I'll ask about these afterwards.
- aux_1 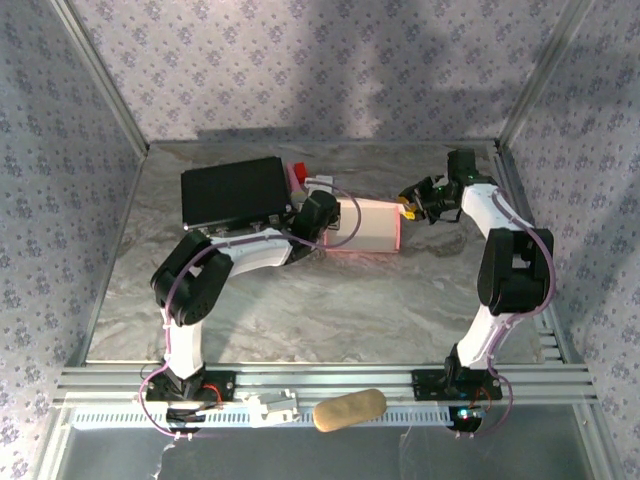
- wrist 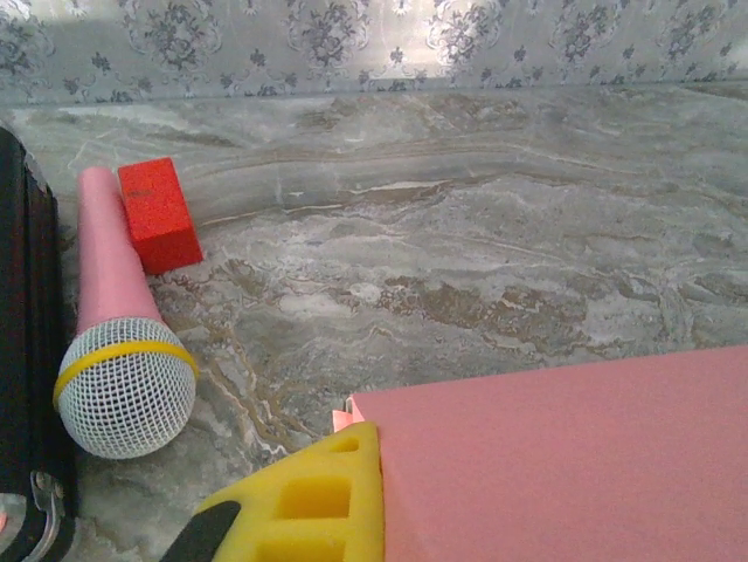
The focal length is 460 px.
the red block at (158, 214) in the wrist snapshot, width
0.031 meters.

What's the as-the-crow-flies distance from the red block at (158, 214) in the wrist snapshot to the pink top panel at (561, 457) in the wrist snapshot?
0.231 meters.

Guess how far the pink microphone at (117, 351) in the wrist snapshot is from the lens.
0.171 meters.

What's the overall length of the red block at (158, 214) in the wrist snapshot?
0.066 meters.

